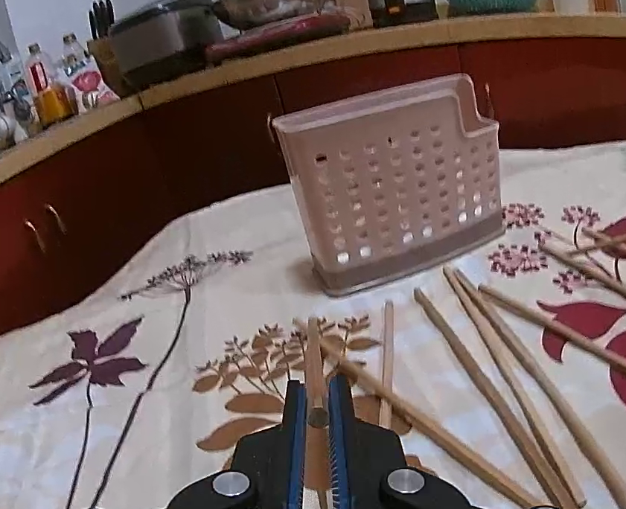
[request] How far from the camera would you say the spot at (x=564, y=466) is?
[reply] 18.8 centimeters.
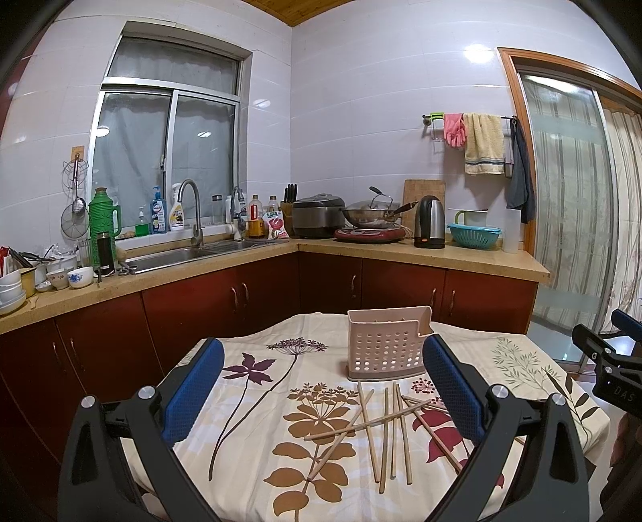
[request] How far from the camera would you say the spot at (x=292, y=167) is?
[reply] 187.3 centimeters.
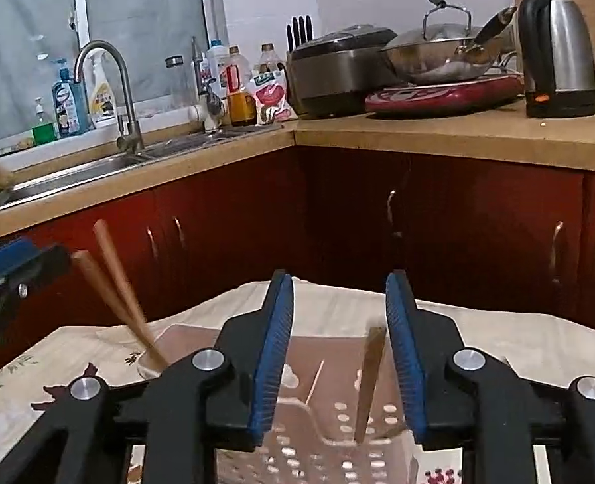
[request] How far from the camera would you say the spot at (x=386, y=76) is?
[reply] 102.2 centimeters.
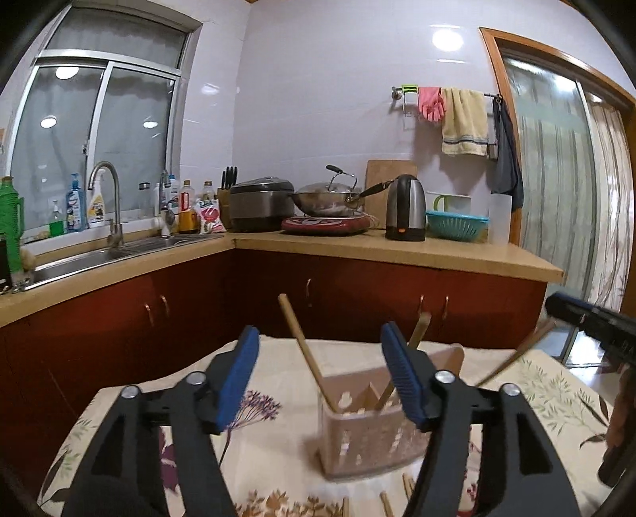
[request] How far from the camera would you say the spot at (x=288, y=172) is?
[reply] 135.5 centimeters.
